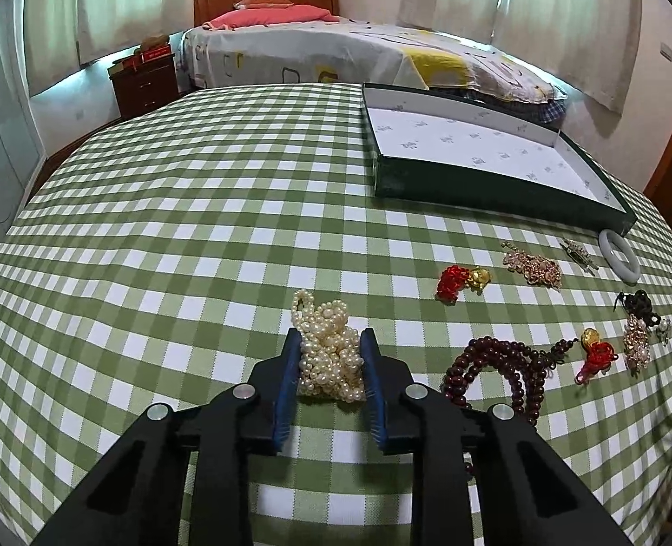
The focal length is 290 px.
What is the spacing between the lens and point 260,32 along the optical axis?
0.710 meters

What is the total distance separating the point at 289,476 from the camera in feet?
0.307

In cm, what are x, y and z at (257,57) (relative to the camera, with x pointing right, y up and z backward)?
(-27.1, 74.8, -76.3)

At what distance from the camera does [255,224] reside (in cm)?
18.0

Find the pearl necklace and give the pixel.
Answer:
[329,352]

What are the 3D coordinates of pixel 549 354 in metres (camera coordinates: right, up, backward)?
(0.123, -0.047, -0.126)

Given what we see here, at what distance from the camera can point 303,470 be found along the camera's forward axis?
0.096 metres

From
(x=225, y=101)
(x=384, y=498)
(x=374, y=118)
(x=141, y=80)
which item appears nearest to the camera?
(x=384, y=498)

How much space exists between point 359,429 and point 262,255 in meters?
0.109

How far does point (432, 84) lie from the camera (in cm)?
49.1

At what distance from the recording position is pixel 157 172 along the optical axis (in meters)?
0.221

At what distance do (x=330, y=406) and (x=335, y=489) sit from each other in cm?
3.7

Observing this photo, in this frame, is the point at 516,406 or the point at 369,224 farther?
the point at 369,224

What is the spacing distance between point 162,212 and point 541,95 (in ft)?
4.823

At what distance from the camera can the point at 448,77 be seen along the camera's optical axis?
49.6 centimetres

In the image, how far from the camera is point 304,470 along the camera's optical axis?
0.096m

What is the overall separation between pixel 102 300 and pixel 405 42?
2.522 ft

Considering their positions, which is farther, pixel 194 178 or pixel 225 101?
pixel 225 101
